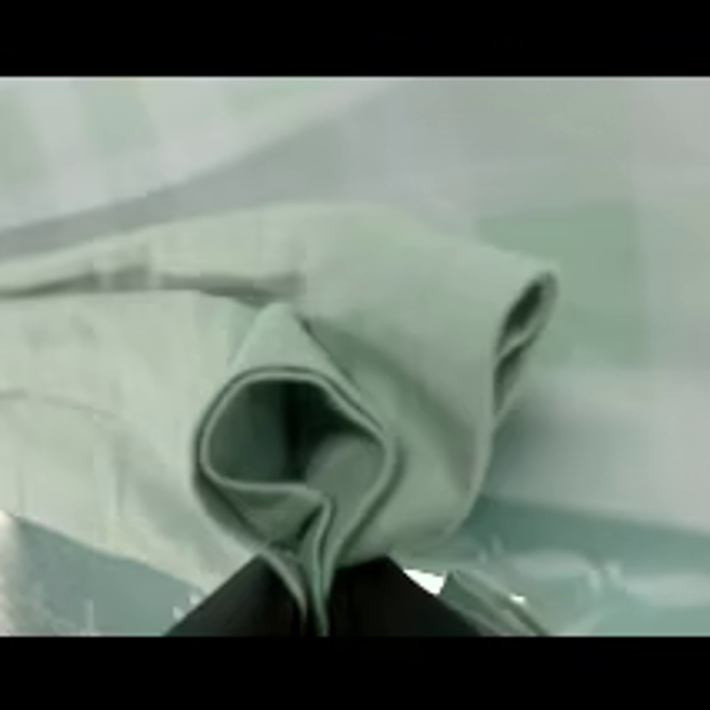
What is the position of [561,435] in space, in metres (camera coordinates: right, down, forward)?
(0.054, 0.021, 0.202)

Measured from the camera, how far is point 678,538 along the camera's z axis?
0.628 feet

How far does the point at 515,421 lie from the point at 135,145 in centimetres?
16.8

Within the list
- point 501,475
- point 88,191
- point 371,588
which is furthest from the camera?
point 88,191

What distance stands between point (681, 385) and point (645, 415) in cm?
1.2

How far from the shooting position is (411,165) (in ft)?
0.660

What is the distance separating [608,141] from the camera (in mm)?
167

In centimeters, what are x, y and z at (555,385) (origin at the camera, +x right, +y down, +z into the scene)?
(5.1, 0.8, 19.9)

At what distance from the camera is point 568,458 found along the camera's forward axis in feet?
0.667

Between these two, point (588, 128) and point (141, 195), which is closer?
point (588, 128)

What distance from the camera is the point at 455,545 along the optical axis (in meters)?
0.231

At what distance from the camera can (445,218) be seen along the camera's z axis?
20.1 cm

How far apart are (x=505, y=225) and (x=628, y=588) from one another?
0.329ft

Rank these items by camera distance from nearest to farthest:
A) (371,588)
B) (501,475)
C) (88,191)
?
(371,588) < (501,475) < (88,191)

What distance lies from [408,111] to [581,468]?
0.101 metres

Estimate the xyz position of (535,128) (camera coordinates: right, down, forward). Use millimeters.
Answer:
(40, -50, 176)

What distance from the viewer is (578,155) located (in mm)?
172

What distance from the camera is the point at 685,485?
0.611 feet

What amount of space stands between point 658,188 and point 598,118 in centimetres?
1.9

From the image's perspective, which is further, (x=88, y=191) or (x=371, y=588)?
(x=88, y=191)

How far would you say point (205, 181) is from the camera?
0.256 m
